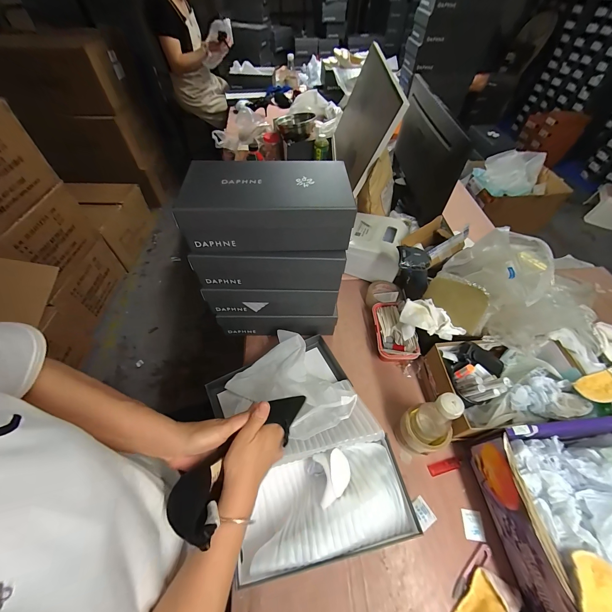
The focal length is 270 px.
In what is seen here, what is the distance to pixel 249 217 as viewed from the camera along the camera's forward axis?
453 mm

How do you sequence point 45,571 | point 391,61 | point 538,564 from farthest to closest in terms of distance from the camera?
point 391,61 → point 538,564 → point 45,571

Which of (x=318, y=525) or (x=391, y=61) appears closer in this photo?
(x=318, y=525)

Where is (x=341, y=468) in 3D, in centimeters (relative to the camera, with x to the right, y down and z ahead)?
(6.9, 31.1, 52.0)

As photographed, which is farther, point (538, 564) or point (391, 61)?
point (391, 61)

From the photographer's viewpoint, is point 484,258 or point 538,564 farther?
point 484,258

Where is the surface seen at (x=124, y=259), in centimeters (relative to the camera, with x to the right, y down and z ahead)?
(-107.7, -27.8, 161.5)

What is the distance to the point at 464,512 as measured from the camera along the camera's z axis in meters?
0.522

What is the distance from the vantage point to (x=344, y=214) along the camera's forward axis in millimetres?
458

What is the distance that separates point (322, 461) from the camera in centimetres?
48.7

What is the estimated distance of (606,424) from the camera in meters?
0.476

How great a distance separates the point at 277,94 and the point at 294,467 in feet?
6.708

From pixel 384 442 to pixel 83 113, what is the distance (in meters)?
2.152

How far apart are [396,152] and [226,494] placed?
1.206 metres

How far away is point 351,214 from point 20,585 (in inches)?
20.08

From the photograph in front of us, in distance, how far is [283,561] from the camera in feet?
1.362

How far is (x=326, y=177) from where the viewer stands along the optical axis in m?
0.497

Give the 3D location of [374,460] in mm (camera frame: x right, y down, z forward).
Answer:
(129, 290, 512)

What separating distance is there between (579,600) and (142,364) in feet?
5.146

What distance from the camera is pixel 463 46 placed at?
1218mm

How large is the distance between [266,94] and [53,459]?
201.3 cm

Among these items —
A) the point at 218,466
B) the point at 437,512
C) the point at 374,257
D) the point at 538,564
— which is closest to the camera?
the point at 218,466

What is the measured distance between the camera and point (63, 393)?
0.319m
